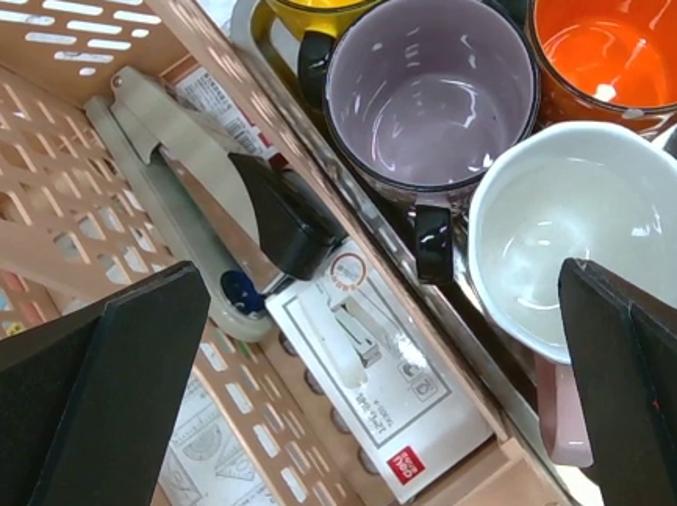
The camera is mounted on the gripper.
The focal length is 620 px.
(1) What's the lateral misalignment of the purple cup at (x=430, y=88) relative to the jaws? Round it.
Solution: 2 cm to the right
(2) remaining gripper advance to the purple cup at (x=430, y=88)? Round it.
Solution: 17 cm
